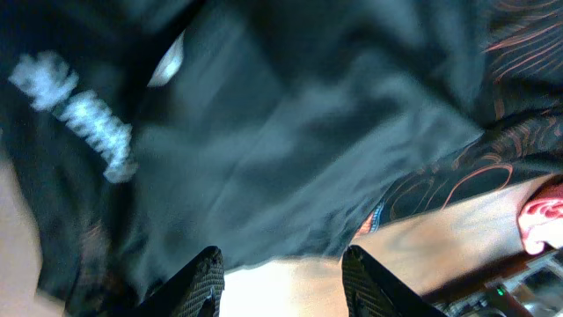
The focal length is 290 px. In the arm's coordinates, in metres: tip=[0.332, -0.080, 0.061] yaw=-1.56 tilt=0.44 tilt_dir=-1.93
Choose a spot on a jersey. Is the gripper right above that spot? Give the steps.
Jersey: at (290, 132)
Where the gripper would land: (227, 151)
Gap right in the image ≈ 0.036 m
Gap up in the image ≈ 0.004 m
Image right, in the arm's axes = (cos(yaw), sin(yaw)) = (cos(-1.56), sin(-1.56)) = (0.011, -1.000)
Image up, in the arm's axes = (-sin(yaw), cos(yaw)) = (1.000, 0.011)
Move = gap right × image right + gap up × image up = 0.036 × (0.011, -1.000) + 0.004 × (1.000, 0.011) = (0.004, -0.036) m
New position = tip + move = (0.332, -0.080) + (0.004, -0.036) = (0.336, -0.116) m
Distance to move = √(0.004² + (-0.036)²) = 0.036 m
Lined up (within 0.02 m)? 0.036 ≥ 0.02, so no
